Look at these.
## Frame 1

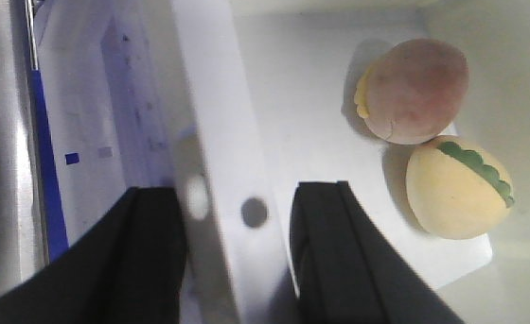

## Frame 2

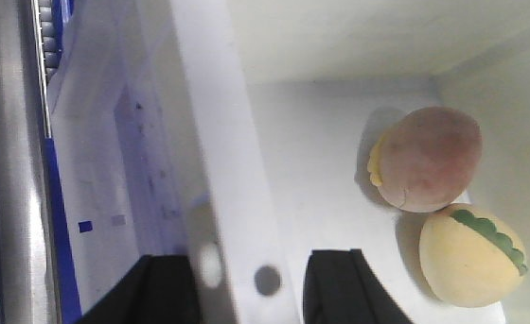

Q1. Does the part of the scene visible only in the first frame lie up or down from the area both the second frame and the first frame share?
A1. down

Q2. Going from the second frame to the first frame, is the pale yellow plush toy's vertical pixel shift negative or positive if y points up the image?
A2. positive

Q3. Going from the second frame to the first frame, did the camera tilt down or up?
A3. down

